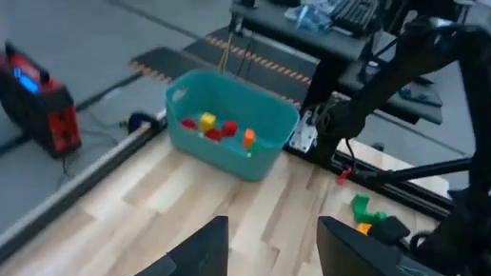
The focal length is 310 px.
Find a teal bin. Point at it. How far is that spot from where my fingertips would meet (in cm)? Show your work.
Where the fingertips would meet: pixel (274, 228), depth ≈ 11.0 cm
Teal bin: pixel (204, 91), depth ≈ 75.9 cm
Forward = object depth − fingertip depth = 75.9 − 11.0 = 64.9 cm
Right of the fingertips ≈ -11.4 cm
Down from the fingertips ≈ -22.2 cm
Total distance = √(forward² + right² + down²) = √(64.9² + (-11.4)² + (-22.2)²) = 69.5 cm
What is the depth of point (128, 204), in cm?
56.8
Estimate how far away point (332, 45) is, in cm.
99.5
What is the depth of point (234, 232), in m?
0.578
